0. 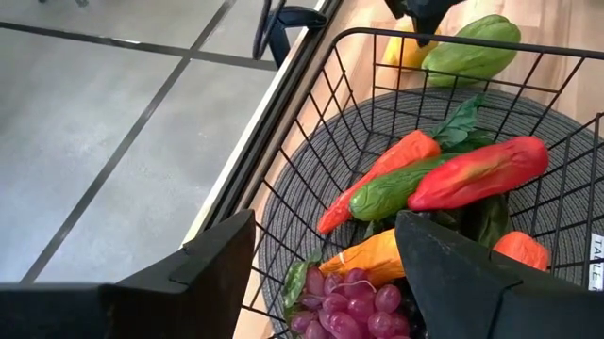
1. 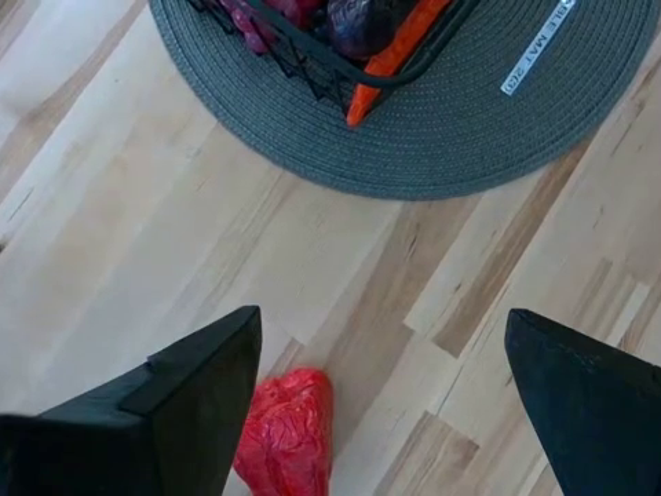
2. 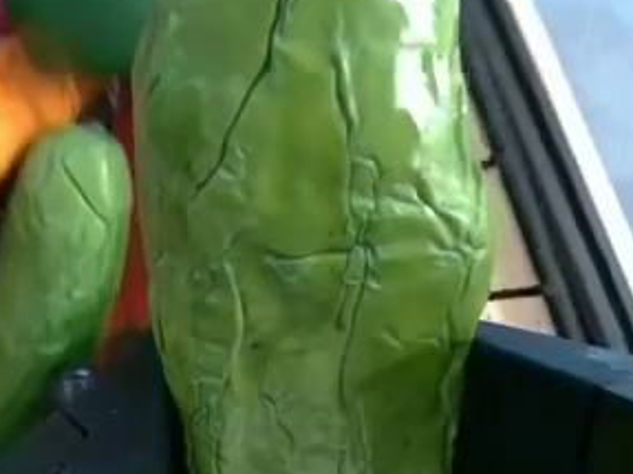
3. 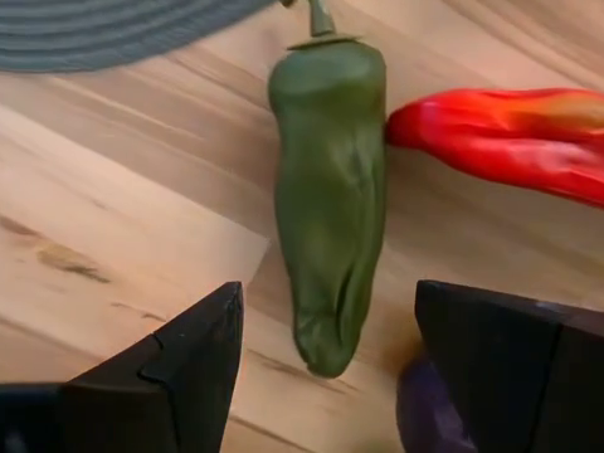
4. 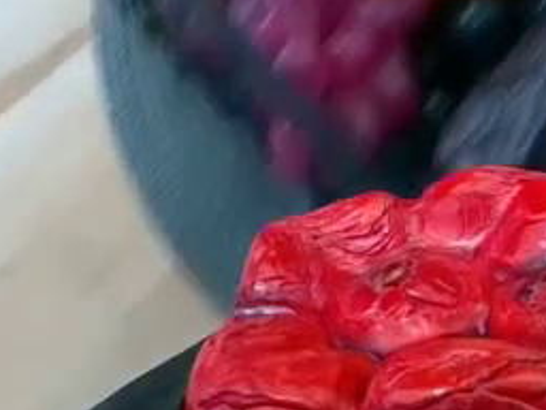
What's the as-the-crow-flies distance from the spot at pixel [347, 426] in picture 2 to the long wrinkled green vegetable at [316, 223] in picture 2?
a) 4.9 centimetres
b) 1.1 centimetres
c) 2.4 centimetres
c) 2.4 centimetres
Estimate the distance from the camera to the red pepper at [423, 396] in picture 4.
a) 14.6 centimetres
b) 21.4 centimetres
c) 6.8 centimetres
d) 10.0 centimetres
c) 6.8 centimetres
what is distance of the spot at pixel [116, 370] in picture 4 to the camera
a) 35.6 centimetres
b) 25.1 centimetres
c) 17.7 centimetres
b) 25.1 centimetres
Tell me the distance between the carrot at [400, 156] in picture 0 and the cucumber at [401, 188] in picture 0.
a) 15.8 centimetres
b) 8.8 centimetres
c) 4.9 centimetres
c) 4.9 centimetres
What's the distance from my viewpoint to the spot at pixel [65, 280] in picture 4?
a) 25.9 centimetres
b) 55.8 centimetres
a) 25.9 centimetres
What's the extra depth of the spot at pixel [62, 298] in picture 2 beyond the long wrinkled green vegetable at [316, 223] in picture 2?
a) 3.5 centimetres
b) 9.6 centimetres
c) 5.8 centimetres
b) 9.6 centimetres
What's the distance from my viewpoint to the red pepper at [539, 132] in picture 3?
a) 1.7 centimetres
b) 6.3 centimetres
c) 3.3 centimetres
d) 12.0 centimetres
d) 12.0 centimetres
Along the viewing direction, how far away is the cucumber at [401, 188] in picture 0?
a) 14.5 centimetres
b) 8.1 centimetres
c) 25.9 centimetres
c) 25.9 centimetres
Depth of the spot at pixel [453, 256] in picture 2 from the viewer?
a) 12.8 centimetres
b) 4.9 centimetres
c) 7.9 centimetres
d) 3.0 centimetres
c) 7.9 centimetres
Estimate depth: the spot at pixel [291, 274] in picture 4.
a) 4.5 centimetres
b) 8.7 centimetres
b) 8.7 centimetres
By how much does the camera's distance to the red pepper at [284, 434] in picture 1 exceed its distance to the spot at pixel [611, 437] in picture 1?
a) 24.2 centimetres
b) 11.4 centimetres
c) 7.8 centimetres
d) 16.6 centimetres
d) 16.6 centimetres
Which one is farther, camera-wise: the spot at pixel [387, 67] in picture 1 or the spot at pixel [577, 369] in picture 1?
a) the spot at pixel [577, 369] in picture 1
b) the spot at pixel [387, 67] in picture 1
b) the spot at pixel [387, 67] in picture 1
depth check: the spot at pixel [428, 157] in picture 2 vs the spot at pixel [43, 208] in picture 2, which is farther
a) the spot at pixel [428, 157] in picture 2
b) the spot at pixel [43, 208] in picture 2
b) the spot at pixel [43, 208] in picture 2
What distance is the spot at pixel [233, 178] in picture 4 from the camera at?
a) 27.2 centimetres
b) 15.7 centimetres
a) 27.2 centimetres
